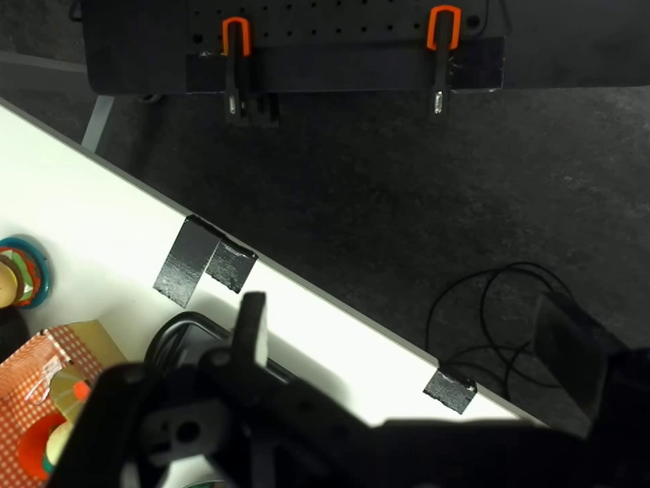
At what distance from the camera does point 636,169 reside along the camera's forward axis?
3.878 ft

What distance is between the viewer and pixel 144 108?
140.8 centimetres

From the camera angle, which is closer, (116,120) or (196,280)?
(196,280)

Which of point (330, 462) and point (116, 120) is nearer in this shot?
point (330, 462)

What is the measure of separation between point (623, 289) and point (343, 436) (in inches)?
53.84

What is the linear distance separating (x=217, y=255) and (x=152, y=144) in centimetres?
96.5

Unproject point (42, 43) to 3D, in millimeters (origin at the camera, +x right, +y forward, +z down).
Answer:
(-850, 1463, -606)

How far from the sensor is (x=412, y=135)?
1.27 m

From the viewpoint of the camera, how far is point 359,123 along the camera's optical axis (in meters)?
1.29

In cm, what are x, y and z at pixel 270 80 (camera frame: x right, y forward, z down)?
(-5.9, 53.6, -17.6)

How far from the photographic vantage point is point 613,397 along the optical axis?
97mm

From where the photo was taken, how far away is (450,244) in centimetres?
130.9

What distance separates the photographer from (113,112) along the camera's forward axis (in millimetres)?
1429

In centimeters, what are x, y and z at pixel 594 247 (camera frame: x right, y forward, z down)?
(65.2, 123.9, 0.8)

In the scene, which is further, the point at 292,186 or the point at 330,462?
the point at 292,186

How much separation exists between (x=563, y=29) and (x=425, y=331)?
1.01 m

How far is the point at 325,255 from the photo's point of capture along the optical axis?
138.5 centimetres

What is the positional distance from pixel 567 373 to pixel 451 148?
117.6 centimetres

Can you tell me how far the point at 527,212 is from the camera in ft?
4.12

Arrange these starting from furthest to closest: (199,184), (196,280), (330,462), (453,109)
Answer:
1. (199,184)
2. (453,109)
3. (196,280)
4. (330,462)

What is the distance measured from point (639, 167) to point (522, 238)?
29.6cm

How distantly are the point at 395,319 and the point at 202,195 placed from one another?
2.135ft

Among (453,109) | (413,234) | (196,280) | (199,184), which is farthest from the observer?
(199,184)
